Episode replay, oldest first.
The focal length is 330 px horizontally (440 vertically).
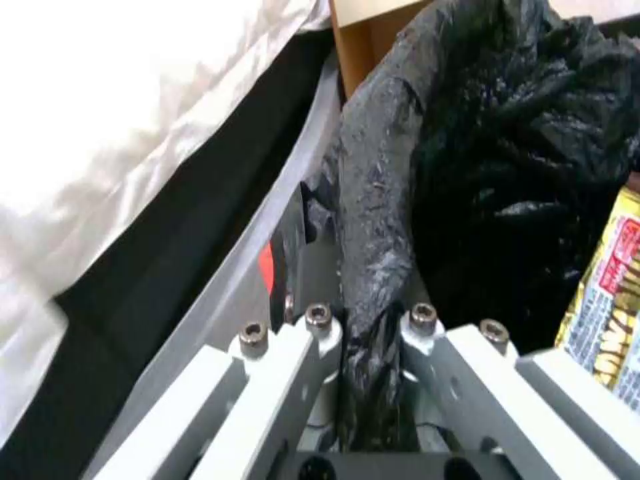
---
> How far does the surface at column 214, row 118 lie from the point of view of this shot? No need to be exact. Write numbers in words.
forty-five centimetres
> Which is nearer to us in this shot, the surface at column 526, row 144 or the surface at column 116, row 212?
the surface at column 526, row 144
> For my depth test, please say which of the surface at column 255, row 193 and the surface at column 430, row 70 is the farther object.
the surface at column 255, row 193
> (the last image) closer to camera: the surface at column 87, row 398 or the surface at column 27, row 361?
the surface at column 27, row 361
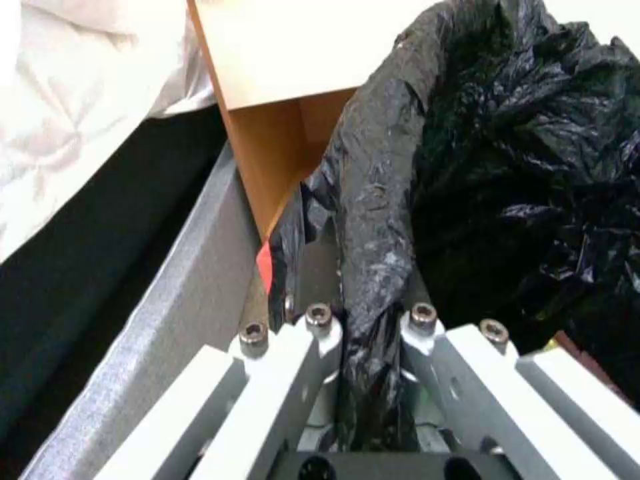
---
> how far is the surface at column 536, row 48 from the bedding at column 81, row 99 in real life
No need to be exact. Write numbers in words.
thirty-nine centimetres
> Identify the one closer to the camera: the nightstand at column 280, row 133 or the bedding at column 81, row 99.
the bedding
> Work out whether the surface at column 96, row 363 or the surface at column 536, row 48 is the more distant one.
the surface at column 96, row 363
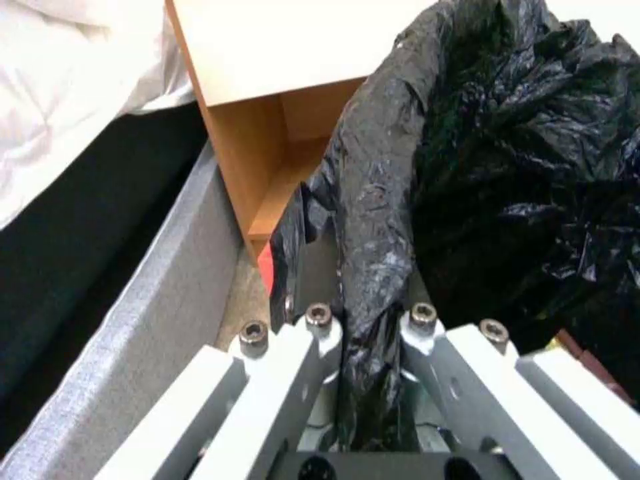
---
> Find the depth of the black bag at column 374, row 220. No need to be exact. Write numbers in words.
eleven centimetres
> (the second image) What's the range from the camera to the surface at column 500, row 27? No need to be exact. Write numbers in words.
eighteen centimetres
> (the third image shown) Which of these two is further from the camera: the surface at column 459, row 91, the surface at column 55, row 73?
the surface at column 55, row 73
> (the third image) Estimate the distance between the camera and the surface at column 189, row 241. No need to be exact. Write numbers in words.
fifty-two centimetres
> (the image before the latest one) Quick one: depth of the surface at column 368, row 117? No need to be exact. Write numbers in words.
thirteen centimetres
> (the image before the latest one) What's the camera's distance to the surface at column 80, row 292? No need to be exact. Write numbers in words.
thirty-seven centimetres
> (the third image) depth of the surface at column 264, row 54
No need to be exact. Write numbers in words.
forty-seven centimetres
